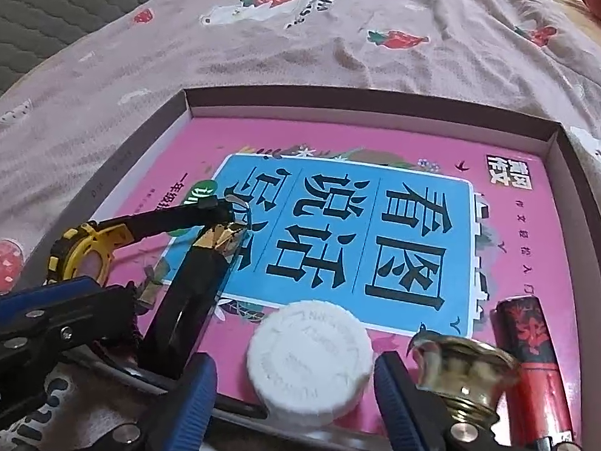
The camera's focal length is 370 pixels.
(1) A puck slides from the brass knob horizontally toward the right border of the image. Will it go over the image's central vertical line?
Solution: no
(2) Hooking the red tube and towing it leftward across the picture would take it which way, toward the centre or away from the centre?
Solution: toward the centre
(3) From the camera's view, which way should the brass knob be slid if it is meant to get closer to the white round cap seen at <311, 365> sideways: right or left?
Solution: left
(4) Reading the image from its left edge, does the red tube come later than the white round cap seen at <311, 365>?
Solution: yes
